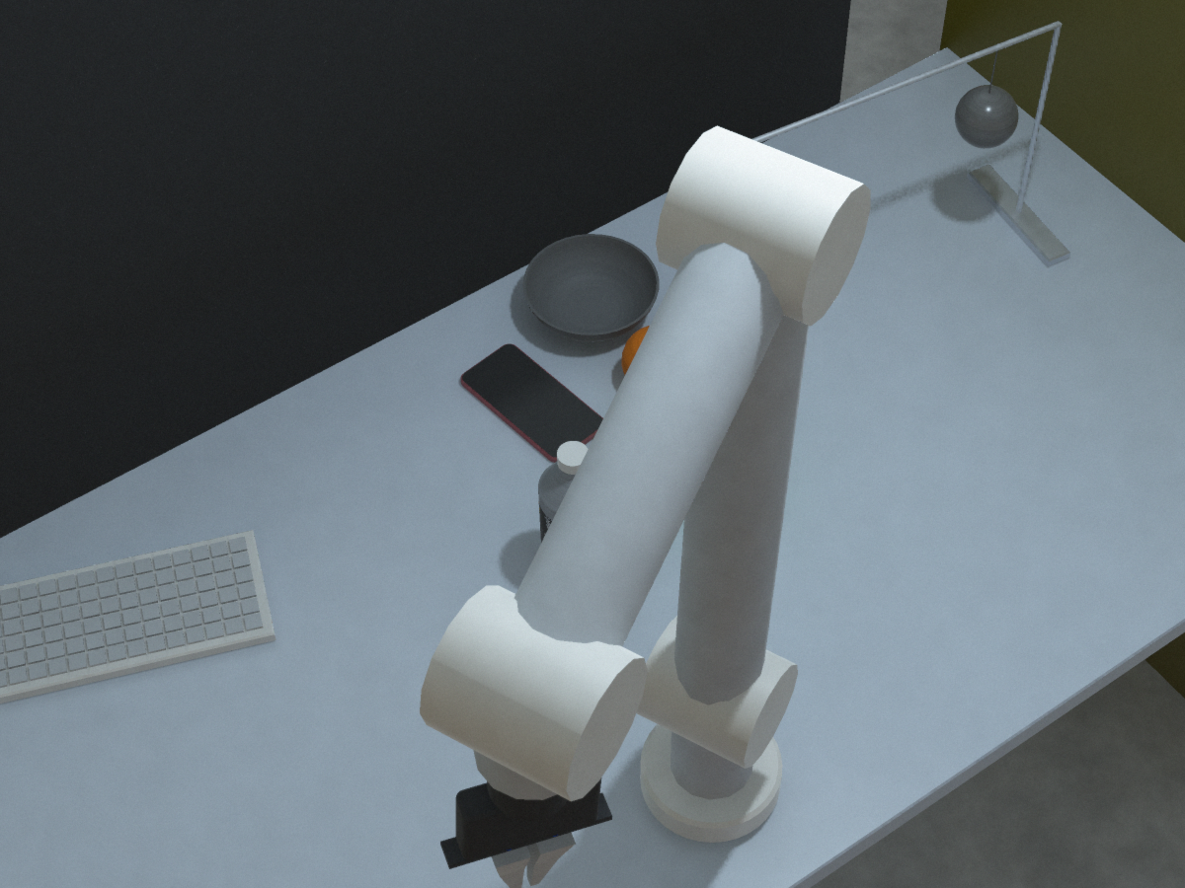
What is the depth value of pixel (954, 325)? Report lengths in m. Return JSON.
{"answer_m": 2.25}
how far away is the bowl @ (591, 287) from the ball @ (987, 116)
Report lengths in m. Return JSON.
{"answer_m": 0.47}
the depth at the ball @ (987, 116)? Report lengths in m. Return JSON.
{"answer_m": 2.14}
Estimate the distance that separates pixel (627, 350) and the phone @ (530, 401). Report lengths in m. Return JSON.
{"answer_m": 0.12}
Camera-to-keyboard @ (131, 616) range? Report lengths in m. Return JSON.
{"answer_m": 2.01}
